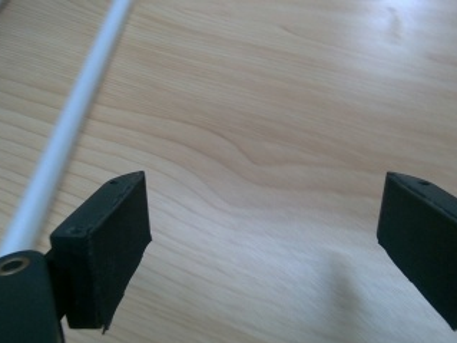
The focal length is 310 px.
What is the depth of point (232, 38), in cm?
20.9
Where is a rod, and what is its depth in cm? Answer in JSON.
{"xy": [25, 227], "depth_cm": 14.6}
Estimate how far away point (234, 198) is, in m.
0.15
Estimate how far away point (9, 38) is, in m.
0.23
